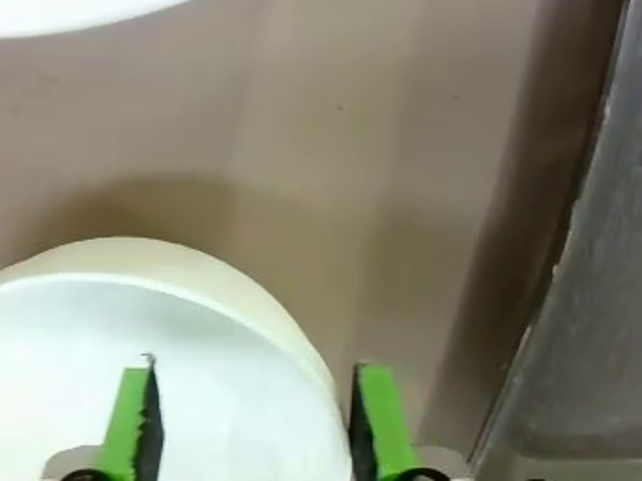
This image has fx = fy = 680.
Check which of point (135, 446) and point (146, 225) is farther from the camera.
Point (146, 225).
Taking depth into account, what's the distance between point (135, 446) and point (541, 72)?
131 millimeters.
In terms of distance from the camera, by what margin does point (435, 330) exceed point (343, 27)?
44 millimeters.
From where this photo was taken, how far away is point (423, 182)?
180 millimeters.
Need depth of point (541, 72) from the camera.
166 millimeters.
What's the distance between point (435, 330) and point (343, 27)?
94 millimeters.
